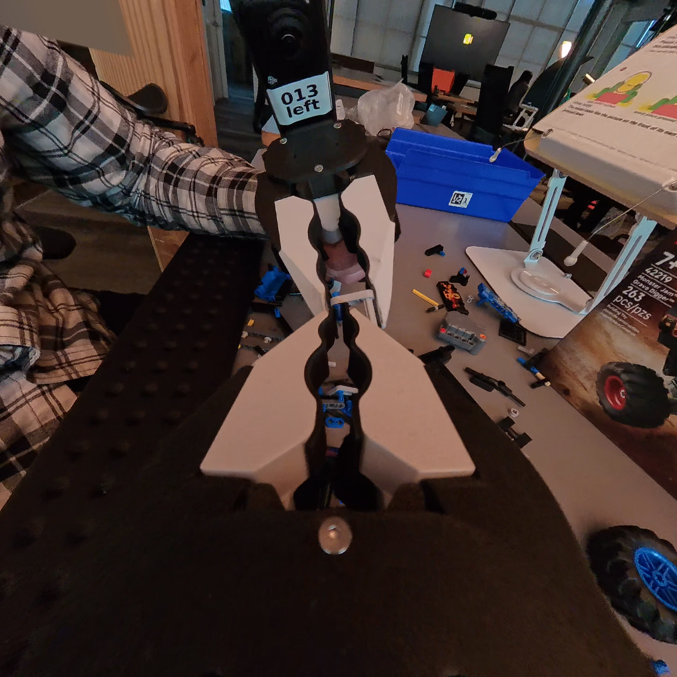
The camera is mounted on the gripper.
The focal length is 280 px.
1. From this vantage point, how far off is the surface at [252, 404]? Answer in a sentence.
The picture puts the surface at [252, 404] at a depth of 3.1 inches.
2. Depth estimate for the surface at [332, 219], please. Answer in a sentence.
Along the camera's viewing axis, the surface at [332, 219] is 8.2 inches out.
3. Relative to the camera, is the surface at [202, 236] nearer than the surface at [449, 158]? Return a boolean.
True
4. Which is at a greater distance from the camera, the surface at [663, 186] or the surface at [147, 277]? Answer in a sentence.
Of the surface at [663, 186] and the surface at [147, 277], the more distant from the viewpoint is the surface at [147, 277].
